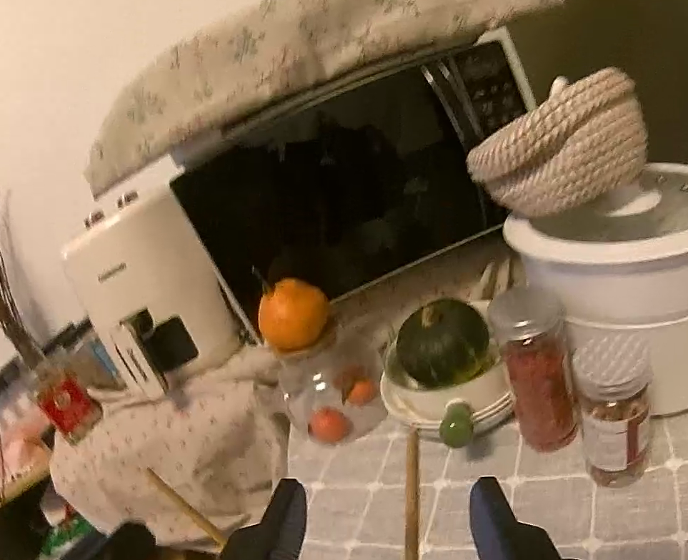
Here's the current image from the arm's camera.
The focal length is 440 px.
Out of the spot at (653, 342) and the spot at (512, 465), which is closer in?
The spot at (653, 342).
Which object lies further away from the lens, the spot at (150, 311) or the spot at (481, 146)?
The spot at (150, 311).
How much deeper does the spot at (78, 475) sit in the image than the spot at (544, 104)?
Roughly 32 cm.
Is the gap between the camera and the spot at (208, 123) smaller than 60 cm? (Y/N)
Y.
